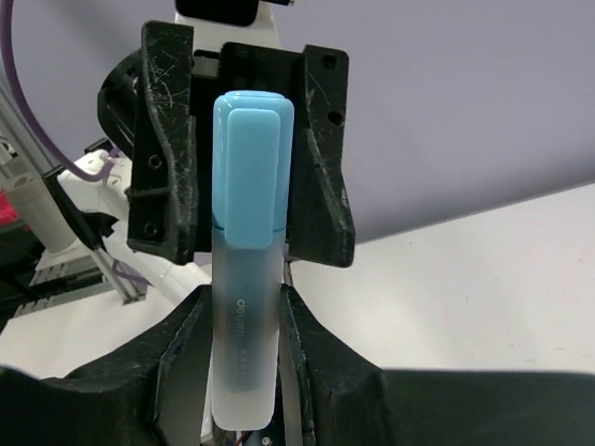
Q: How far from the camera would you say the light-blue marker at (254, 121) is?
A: about 117 mm
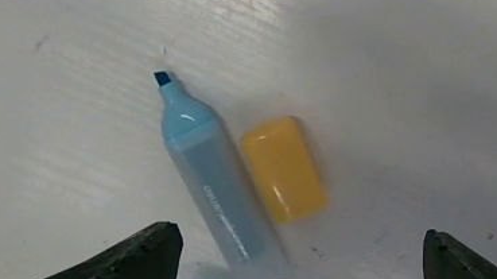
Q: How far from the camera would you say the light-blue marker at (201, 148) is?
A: about 211 mm
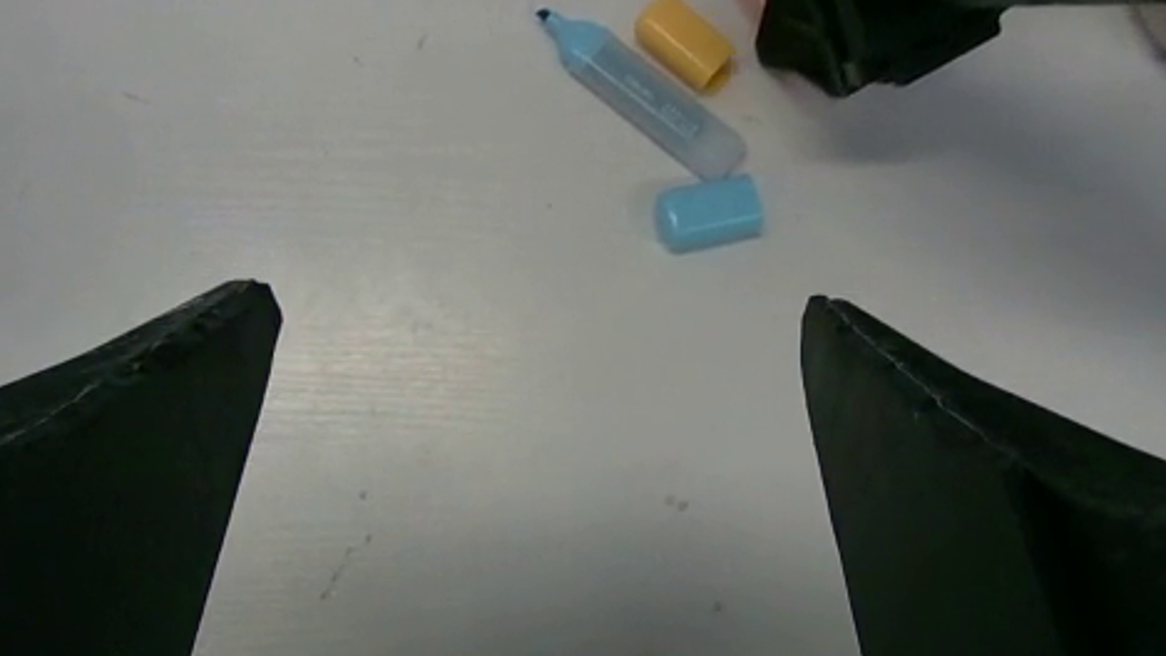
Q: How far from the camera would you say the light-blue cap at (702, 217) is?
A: about 384 mm
